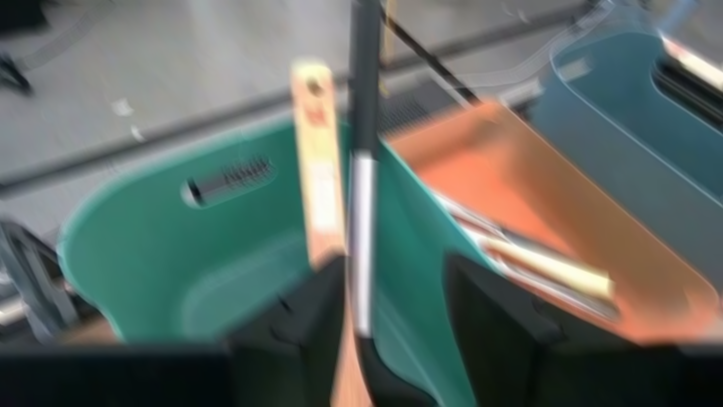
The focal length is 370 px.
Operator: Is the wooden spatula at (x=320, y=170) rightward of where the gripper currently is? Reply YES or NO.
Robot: NO.
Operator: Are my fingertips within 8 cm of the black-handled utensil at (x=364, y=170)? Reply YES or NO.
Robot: NO.
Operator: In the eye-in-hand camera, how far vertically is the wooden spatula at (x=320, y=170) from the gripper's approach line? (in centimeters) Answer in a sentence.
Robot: It's 0.2 cm up.
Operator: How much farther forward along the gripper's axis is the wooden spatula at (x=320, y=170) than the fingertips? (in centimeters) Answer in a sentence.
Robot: I'd say 11.4 cm.
